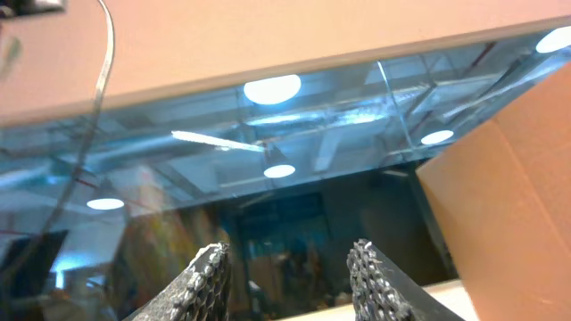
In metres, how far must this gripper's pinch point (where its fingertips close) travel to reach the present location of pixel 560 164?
0.69

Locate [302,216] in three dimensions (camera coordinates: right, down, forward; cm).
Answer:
(17.4, 51.1, 259.6)

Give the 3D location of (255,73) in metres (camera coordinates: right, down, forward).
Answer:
(-0.119, -0.379, 1.278)

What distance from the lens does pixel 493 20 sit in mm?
1358

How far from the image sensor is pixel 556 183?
0.56 m

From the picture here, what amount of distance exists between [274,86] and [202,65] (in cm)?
128.3

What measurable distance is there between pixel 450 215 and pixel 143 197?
2885 millimetres

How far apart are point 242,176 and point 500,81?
3.00 m

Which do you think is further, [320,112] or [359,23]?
[320,112]

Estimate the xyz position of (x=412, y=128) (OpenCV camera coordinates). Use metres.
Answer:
(1.564, -0.366, 3.471)

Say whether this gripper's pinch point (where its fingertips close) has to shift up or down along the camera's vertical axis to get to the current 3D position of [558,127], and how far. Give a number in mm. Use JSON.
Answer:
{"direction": "up", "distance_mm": 95}

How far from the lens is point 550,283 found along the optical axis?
0.61 metres

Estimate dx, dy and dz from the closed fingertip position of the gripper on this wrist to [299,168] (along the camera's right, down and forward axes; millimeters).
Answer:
(196, 79, 3298)

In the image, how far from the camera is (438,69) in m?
2.81

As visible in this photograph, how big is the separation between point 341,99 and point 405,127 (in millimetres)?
1008

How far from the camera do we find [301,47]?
1.29 m

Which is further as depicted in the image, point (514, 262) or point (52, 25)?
point (52, 25)

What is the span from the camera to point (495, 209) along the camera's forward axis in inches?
28.39

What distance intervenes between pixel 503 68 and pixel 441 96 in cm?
60.9

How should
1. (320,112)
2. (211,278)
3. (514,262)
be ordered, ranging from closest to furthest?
(211,278) → (514,262) → (320,112)

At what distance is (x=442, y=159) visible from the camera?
2.918ft

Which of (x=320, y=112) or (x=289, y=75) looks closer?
(x=289, y=75)

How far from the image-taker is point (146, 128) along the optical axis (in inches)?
108.56

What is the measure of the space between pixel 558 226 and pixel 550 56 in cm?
301.7

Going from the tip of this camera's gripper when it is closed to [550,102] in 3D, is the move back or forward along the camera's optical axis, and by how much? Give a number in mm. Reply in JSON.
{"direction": "forward", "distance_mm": 442}

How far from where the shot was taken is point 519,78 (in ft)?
9.50

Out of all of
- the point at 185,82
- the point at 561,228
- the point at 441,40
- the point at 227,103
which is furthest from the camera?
the point at 227,103
